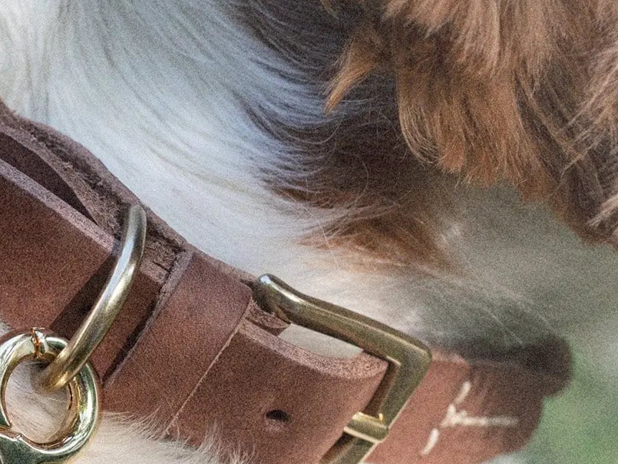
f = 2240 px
(1) Say the depth of the brass d-ring at column 101, row 305.
Solution: 32.2 centimetres
(2) Guess how far the collar strap at column 177, row 293 is from the lens.
Solution: 32.8 centimetres
(3) Work out how far the brass d-ring at column 101, row 305 is from the collar strap at column 177, row 293.
Solution: 1.3 centimetres
